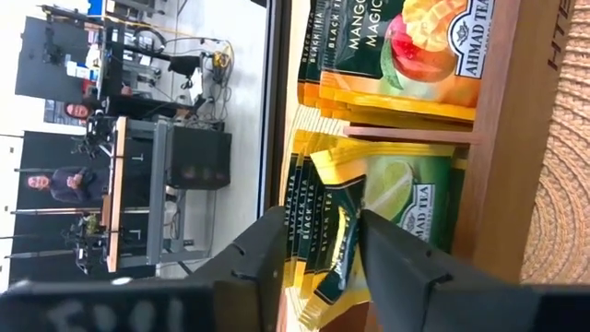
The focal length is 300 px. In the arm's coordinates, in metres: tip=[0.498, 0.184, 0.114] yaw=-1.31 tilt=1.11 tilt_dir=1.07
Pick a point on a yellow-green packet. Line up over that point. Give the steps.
Yellow-green packet: at (344, 236)
Spot straight below the gripper: (344, 222)
Gap right in the picture ≈ 0.006 m
Gap up in the picture ≈ -0.006 m
Picture right, in the arm's axes = (cos(yaw), sin(yaw)) = (cos(-1.31), sin(-1.31)) = (0.258, -0.966)
Picture up, in the arm's axes = (-sin(yaw), cos(yaw)) = (0.966, 0.258)
Move = gap right × picture right + gap up × picture up = 0.006 × (0.258, -0.966) + (-0.006) × (0.966, 0.258) = (-0.004, -0.007) m
Goal = tip + move = (0.498, 0.184) + (-0.004, -0.007) = (0.494, 0.177) m
Distance to move = √((-0.004)² + (-0.007)²) = 0.008 m
Lined up before moving (within 0.02 m)? 0.008 < 0.02, so yes
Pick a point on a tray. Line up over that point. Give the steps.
Tray: at (502, 137)
Spot straight below the gripper: (344, 222)
Gap right in the picture ≈ 0.047 m
Gap up in the picture ≈ 0.027 m
Picture right, in the arm's axes = (cos(yaw), sin(yaw)) = (cos(-1.31), sin(-1.31)) = (0.258, -0.966)
Picture up, in the arm's axes = (-sin(yaw), cos(yaw)) = (0.966, 0.258)
Move = gap right × picture right + gap up × picture up = 0.047 × (0.258, -0.966) + 0.027 × (0.966, 0.258) = (0.038, -0.038) m
Goal = tip + move = (0.498, 0.184) + (0.038, -0.038) = (0.536, 0.146) m
Distance to move = √(0.038² + (-0.038)²) = 0.054 m
Lined up before moving (within 0.02 m)? 0.054 ≥ 0.02, so no
